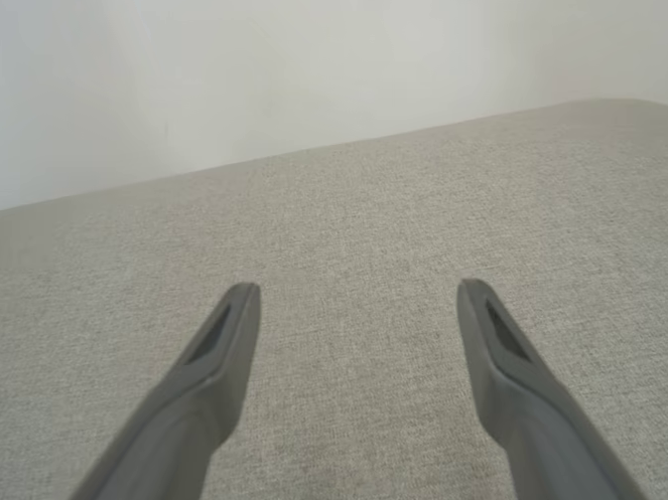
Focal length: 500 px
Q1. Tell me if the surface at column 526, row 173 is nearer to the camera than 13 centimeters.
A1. No

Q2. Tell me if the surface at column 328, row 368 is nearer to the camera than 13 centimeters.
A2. No

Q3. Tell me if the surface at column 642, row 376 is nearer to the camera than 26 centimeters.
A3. Yes

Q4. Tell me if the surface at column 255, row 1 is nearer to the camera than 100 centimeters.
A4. Yes

